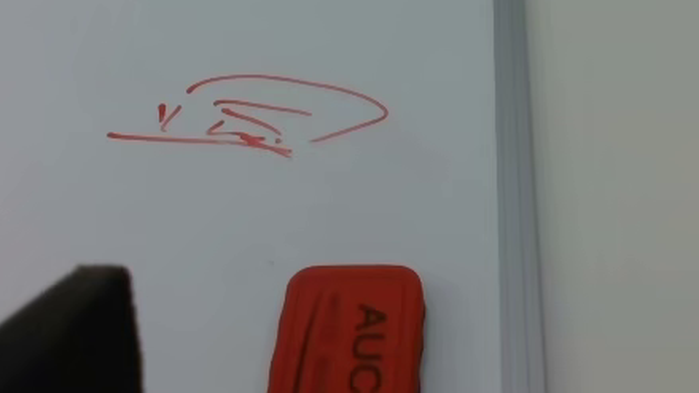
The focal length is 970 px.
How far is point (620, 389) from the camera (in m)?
0.385
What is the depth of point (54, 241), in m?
0.440
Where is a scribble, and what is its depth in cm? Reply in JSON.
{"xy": [247, 120], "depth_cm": 48.2}
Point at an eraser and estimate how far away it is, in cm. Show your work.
Location: (343, 360)
Opposite edges: (274, 351), (422, 351)
Size in the image = 422 - 274 = 148 px
Real size ~ 5.9 cm
Distance from the camera = focal length * real size / size in the image = 970 * 5.9 / 148 = 38.7 cm
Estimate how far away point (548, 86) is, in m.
0.492
